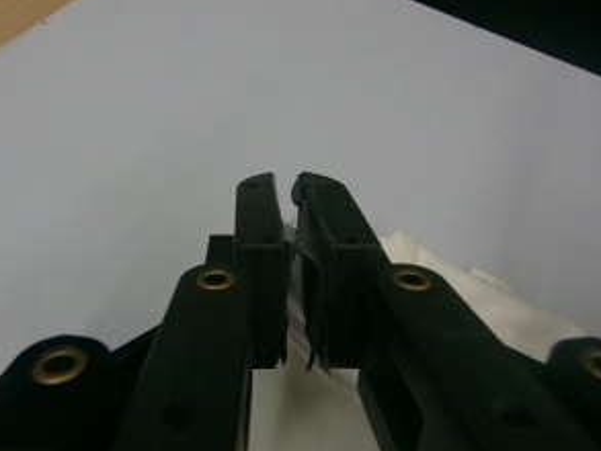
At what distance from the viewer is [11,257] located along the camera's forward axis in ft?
0.62

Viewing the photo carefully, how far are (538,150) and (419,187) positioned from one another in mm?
94

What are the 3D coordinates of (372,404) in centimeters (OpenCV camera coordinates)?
(1.3, 3.2, 8.1)

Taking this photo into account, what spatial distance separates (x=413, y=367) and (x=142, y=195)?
185 millimetres

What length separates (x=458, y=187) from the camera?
10.34 inches

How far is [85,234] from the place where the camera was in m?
0.20

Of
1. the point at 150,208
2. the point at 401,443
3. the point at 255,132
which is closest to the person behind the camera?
the point at 401,443

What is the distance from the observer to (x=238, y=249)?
0.269 feet

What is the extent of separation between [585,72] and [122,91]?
0.33m

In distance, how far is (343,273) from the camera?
0.271ft

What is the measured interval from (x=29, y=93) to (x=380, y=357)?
0.837 feet

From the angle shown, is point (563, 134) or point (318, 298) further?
point (563, 134)

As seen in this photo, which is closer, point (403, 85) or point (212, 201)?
point (212, 201)

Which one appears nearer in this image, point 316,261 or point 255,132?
point 316,261

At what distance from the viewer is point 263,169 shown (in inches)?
9.46

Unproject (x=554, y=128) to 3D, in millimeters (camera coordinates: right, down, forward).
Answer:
(165, -64, 308)

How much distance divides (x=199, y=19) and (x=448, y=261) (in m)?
0.23

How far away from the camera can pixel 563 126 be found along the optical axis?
0.31 m

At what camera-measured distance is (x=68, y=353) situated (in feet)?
0.20

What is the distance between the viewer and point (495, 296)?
0.23 meters

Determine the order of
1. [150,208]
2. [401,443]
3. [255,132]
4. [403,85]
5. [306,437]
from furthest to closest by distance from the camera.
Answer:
[403,85], [255,132], [150,208], [306,437], [401,443]

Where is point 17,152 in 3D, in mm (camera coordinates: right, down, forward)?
(-149, -38, 220)

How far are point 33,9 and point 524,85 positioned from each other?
35.6 centimetres
